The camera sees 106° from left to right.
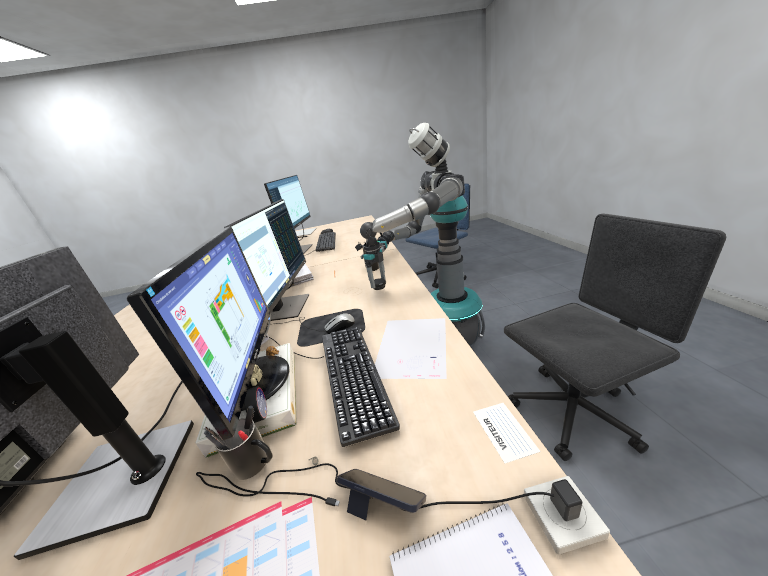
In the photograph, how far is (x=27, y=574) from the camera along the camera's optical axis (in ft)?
1.687

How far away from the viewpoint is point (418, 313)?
3.566ft

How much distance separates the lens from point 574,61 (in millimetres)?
2645

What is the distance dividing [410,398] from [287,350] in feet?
1.384

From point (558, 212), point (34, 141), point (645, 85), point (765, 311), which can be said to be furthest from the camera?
point (34, 141)

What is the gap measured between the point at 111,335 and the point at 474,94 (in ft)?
15.849

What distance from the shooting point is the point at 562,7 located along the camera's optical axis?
264.4cm

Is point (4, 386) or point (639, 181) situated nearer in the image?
point (4, 386)

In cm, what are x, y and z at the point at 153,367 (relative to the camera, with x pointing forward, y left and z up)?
(105.0, 83.6, -28.8)

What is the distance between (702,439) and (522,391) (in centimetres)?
69.0

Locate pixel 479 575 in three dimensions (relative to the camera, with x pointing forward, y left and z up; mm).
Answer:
(412, -136, -409)

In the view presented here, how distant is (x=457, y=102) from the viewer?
4.099 metres

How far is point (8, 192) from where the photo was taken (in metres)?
3.560

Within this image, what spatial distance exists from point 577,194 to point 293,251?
2.972 meters

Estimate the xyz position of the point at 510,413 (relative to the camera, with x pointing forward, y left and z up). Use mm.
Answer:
(645, -282, -280)

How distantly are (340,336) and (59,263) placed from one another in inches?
27.60

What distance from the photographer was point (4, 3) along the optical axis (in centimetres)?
212.5

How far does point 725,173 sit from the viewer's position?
179.6 cm

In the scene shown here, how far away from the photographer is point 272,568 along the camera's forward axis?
0.464 meters

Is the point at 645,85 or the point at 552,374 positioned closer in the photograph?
the point at 552,374

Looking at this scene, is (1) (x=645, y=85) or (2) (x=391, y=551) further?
(1) (x=645, y=85)

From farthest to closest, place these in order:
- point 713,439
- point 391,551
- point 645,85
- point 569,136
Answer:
point 569,136 → point 645,85 → point 713,439 → point 391,551

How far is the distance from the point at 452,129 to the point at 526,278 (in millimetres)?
2709
